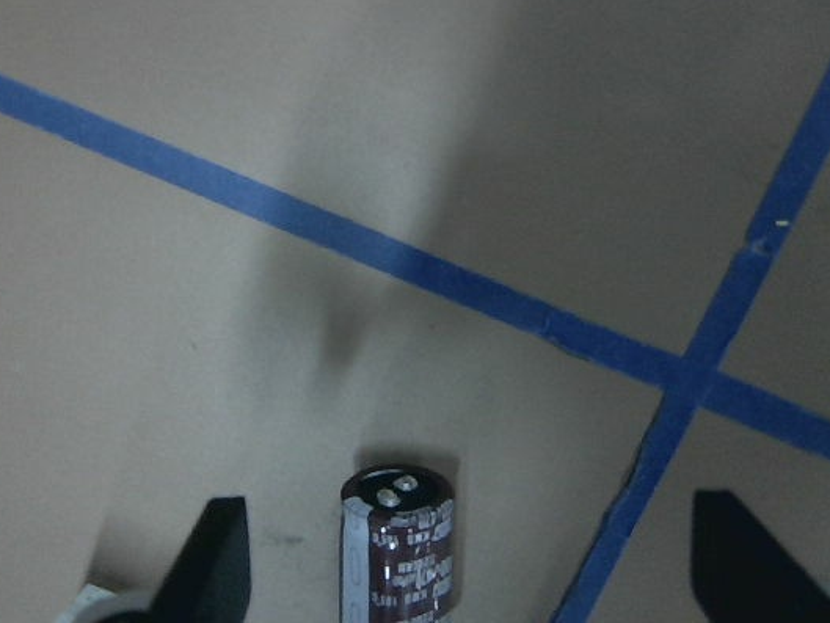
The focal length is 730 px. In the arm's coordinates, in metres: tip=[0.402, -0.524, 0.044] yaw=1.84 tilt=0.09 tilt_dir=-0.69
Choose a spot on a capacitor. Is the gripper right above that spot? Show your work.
Capacitor: pixel (399, 548)
Where the gripper would land: (463, 430)
Error right in the picture: about -0.017 m
Error up in the picture: about -0.019 m
Picture right, in the arm's axes = (cos(yaw), sin(yaw)) = (cos(1.84), sin(1.84)) = (-0.266, 0.964)
Picture up, in the arm's axes = (-sin(yaw), cos(yaw)) = (-0.964, -0.266)
Move = error right * picture right + error up * picture up = -0.017 * (-0.266, 0.964) + (-0.019) * (-0.964, -0.266) = (0.023, -0.011) m
Target = tip + move = (0.402, -0.524) + (0.023, -0.011) = (0.425, -0.535) m
Length of the move = sqrt(0.023^2 + (-0.011)^2) = 0.025 m
Lined up (within 0.02 m)? 0.025 >= 0.02, so no
